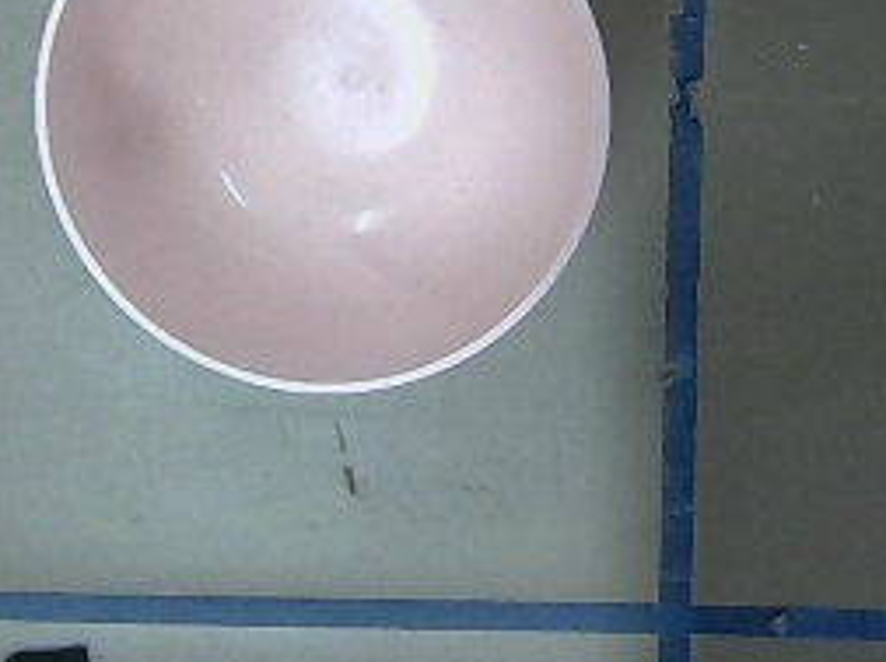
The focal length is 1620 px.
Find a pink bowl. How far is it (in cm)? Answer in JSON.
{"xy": [323, 82], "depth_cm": 47.8}
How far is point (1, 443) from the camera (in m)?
0.51
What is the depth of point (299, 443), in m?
0.51
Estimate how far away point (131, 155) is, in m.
0.45
